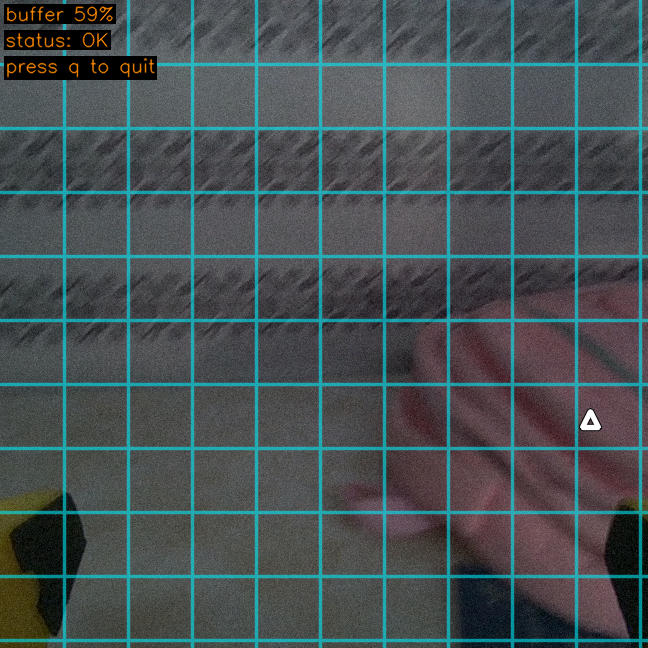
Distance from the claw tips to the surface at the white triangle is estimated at 279 millimetres.
